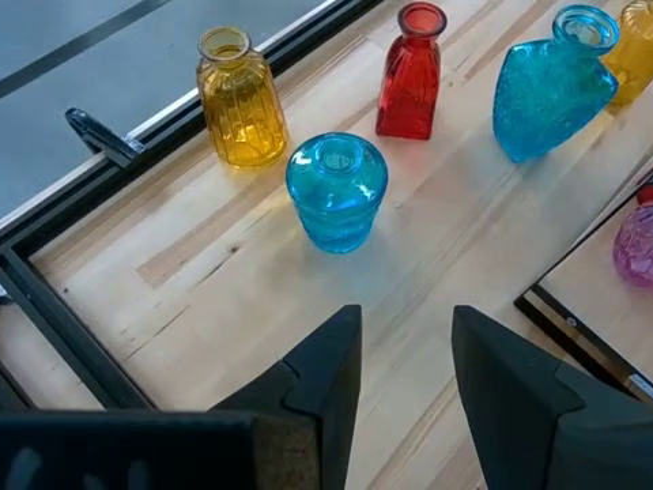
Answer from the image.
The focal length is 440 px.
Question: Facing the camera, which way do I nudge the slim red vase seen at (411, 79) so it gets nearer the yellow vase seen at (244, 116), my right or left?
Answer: right

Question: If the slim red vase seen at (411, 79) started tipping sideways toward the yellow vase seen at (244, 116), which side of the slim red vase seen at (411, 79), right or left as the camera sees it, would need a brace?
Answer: left

